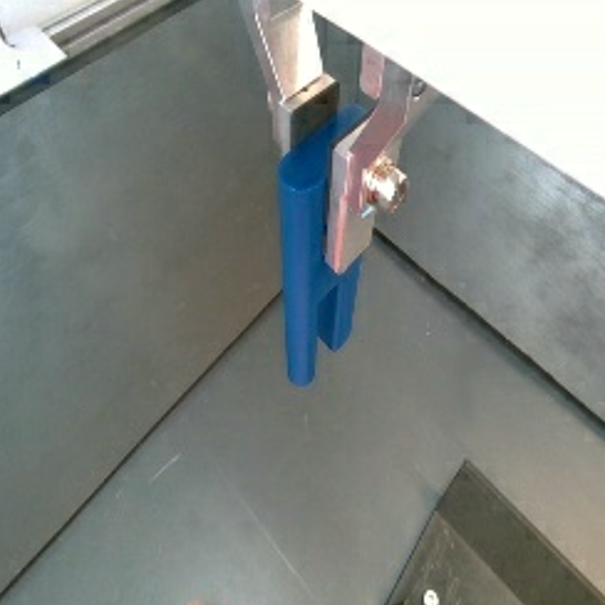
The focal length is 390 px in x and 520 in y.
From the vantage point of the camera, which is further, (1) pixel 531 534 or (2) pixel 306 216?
(1) pixel 531 534

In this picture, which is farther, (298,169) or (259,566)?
(259,566)

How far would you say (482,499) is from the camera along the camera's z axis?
291 millimetres

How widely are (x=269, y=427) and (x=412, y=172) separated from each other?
24.8 cm

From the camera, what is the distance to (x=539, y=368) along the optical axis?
0.364 metres

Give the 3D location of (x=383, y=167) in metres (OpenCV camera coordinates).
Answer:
(0.024, -0.030, 0.117)

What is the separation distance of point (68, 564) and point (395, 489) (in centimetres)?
26.2

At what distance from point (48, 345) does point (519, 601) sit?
37.7cm

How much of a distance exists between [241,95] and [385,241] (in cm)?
19.3

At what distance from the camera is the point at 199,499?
317 millimetres

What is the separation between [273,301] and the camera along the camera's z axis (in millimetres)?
402

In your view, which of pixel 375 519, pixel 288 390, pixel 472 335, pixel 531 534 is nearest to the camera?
pixel 531 534

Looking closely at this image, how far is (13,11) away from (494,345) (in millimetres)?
840

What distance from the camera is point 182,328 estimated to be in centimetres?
34.4

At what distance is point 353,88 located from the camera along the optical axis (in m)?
0.438

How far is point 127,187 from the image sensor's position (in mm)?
313

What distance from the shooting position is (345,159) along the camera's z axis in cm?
11.6

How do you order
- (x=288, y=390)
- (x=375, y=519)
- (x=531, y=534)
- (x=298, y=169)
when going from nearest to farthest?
(x=298, y=169)
(x=531, y=534)
(x=375, y=519)
(x=288, y=390)

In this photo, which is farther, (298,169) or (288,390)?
(288,390)

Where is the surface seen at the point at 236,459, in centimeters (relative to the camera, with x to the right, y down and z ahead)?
(-5.6, 10.1, 33.2)

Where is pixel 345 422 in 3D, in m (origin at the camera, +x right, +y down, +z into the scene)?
(0.039, 0.081, 0.347)

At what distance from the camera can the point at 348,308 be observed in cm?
19.4

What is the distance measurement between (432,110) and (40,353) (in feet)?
1.291
